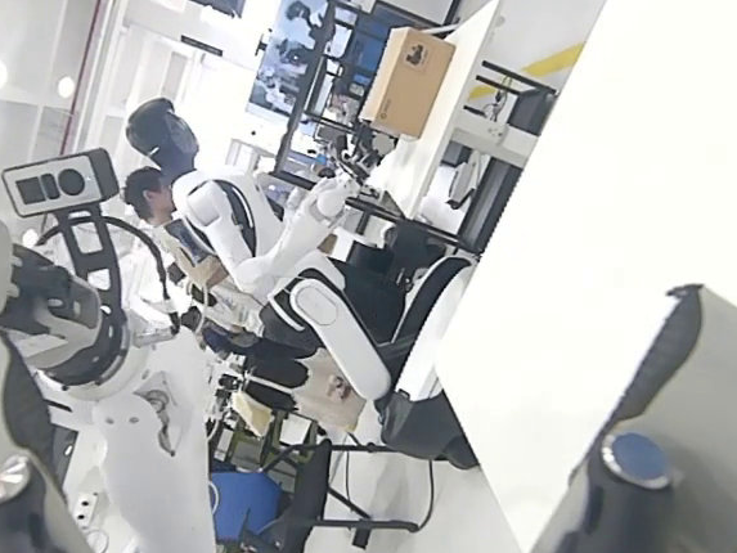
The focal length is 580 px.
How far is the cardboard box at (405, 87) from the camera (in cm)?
185.8
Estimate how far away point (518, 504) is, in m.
0.407
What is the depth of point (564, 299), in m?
0.435
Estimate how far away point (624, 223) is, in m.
0.388
